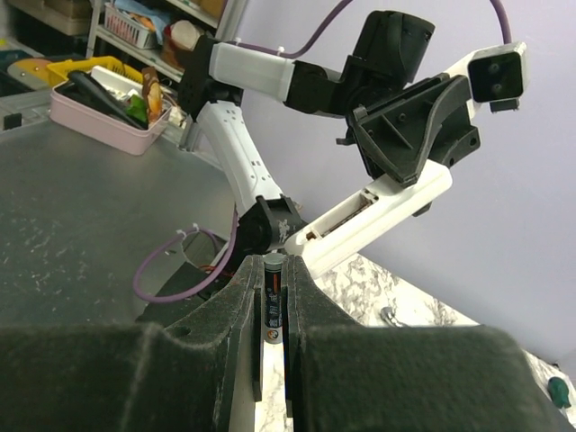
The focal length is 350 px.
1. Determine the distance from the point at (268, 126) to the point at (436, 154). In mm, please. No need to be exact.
approx. 526 mm
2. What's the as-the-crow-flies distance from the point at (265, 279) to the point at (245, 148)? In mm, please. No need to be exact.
approx. 455 mm
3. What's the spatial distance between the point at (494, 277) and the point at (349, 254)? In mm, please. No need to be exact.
approx. 708 mm
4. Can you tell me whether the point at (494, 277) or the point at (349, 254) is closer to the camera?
the point at (349, 254)
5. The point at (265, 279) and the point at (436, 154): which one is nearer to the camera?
the point at (265, 279)
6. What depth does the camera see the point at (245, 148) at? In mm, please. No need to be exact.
approx. 547 mm
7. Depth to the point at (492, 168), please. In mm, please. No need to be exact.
approx. 699 mm
